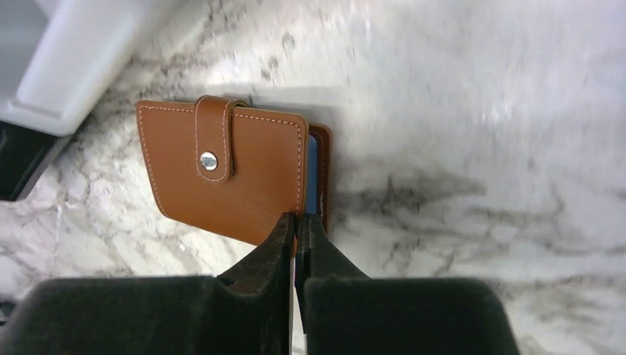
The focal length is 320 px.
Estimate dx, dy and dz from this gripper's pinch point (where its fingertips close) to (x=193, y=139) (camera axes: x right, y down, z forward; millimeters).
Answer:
(-53, -38, 9)

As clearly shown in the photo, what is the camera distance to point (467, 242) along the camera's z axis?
13.9 cm

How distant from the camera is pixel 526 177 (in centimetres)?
11.9

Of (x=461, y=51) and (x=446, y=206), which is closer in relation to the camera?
(x=461, y=51)

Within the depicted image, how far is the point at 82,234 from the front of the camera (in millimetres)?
293

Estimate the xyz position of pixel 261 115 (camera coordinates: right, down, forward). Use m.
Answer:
(-0.023, -0.028, 0.138)

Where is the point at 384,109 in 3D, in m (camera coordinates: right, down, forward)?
(0.029, -0.029, 0.131)

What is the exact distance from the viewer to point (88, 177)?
0.249 metres

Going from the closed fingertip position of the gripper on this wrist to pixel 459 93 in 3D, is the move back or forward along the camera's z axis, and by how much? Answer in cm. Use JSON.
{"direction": "back", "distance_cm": 3.2}

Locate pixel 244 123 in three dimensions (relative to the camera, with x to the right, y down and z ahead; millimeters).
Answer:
(-31, -25, 142)

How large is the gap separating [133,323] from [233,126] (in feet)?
0.400

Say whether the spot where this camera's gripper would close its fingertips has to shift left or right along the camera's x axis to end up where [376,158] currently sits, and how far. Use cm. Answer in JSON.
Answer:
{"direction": "right", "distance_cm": 3.4}

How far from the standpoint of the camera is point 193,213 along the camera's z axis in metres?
0.181

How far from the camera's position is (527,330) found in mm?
144

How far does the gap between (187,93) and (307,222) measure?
0.332ft

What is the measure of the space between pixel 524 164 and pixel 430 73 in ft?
0.160

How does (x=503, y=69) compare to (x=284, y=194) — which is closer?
(x=503, y=69)

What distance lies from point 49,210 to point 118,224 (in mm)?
104

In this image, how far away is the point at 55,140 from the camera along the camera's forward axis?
186 mm

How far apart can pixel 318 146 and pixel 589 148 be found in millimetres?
100

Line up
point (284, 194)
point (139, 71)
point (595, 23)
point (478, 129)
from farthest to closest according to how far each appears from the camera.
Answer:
point (139, 71) > point (284, 194) > point (478, 129) > point (595, 23)

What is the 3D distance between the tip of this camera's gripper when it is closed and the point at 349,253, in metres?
0.038

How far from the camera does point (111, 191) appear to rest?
9.58 inches

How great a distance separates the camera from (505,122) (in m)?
0.115

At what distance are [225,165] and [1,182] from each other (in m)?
0.194

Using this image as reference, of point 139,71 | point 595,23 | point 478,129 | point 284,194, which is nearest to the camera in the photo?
point 595,23

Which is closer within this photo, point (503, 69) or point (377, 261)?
point (503, 69)
